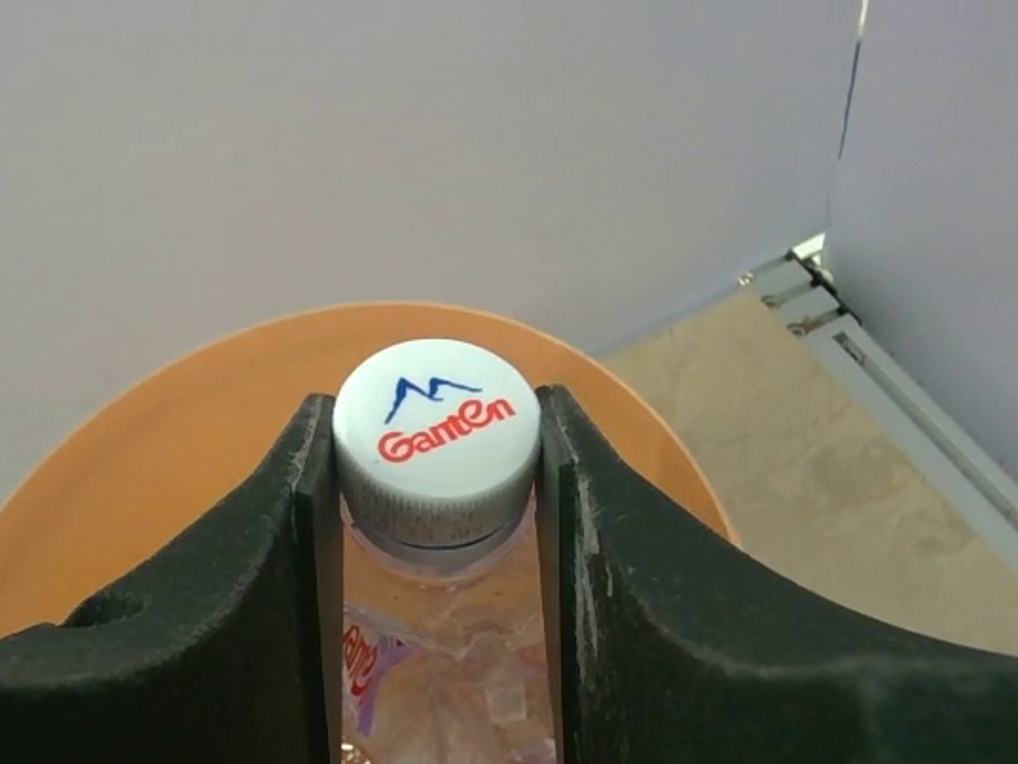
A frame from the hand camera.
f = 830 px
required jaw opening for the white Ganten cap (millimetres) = 31
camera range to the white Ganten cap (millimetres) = 131
